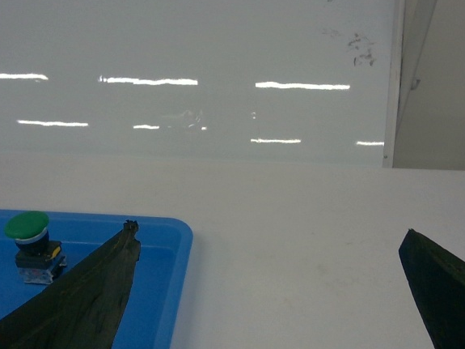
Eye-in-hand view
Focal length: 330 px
Operator: Does the green-capped button measure wider than 6.6 centimeters across?
Robot: No
